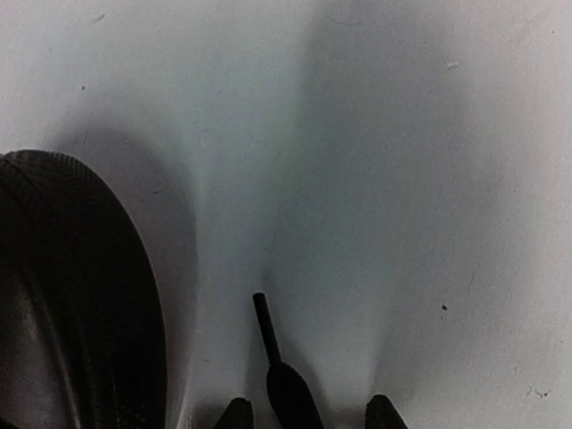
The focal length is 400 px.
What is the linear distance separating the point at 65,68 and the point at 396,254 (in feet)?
0.384

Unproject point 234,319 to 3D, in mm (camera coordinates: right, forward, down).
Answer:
(-14, 101, 27)

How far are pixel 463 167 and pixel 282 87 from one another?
0.166ft

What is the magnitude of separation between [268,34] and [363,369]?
9.2 centimetres

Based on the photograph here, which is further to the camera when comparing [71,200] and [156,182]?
[156,182]

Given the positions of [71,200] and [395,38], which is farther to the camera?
[395,38]

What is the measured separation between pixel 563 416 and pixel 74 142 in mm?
168

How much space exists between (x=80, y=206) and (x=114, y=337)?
2.8 centimetres

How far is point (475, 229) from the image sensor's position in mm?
91

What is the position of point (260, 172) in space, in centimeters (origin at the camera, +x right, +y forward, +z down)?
(-0.6, 10.0, -1.1)

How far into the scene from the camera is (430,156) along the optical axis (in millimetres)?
93

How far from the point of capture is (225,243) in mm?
102

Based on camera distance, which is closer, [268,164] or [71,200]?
[71,200]

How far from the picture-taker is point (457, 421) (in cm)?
9.1

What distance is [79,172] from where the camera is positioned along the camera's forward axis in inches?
3.25

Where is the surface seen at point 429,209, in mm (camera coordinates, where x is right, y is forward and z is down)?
(35, 93, -1)

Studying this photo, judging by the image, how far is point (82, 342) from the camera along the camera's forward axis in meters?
0.067

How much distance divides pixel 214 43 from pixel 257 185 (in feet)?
0.139

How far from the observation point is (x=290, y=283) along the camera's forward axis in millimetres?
99

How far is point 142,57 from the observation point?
10.7 centimetres

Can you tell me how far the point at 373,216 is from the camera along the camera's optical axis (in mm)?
96
